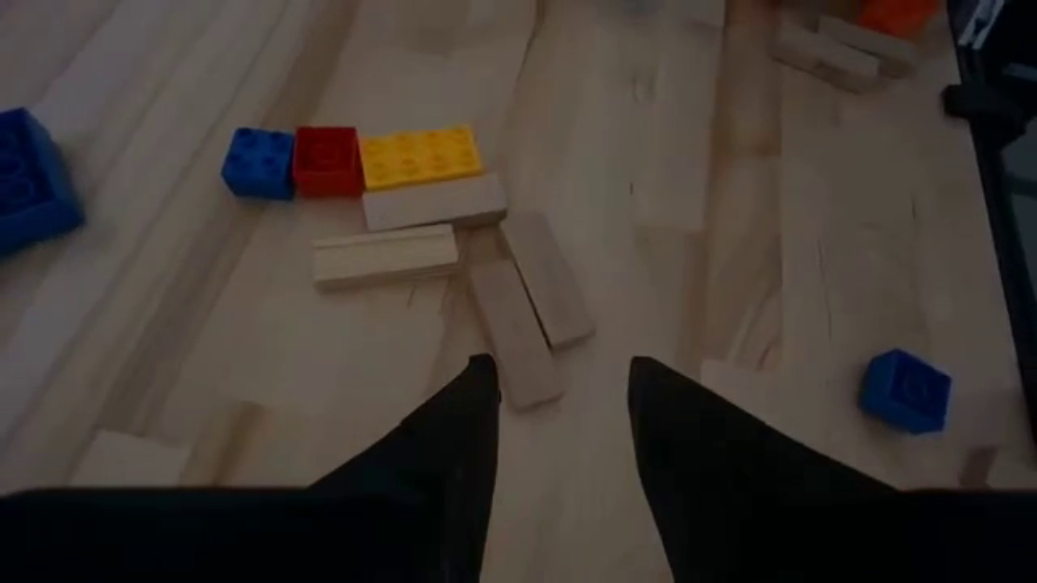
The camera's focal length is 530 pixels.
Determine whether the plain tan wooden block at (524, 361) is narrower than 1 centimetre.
No.

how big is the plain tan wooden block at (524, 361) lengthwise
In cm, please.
7.5 centimetres.

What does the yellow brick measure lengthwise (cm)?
6.2 centimetres.

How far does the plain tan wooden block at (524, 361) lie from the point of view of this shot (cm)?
25.6 centimetres.

